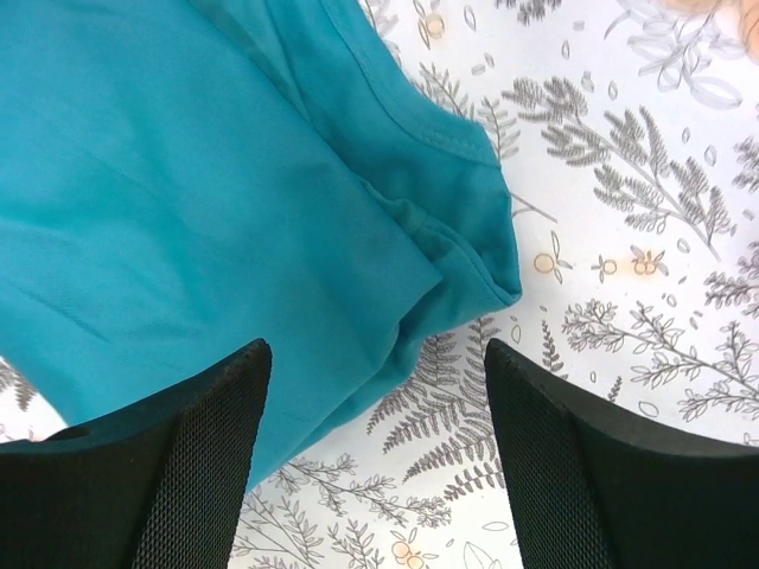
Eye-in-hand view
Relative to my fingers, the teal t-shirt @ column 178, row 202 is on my left.
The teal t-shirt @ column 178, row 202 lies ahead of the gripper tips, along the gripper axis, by 6.4 cm.
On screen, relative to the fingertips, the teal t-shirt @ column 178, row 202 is higher.
